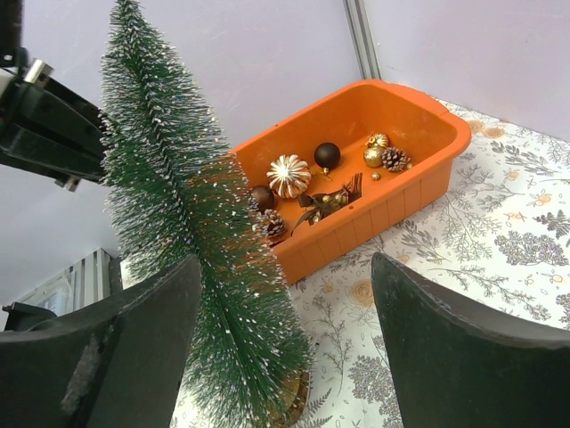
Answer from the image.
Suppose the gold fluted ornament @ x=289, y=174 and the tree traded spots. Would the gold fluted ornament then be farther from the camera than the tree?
no
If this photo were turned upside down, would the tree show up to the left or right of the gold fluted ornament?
right
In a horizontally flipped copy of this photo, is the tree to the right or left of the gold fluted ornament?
right
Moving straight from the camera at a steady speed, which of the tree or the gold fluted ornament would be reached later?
the gold fluted ornament
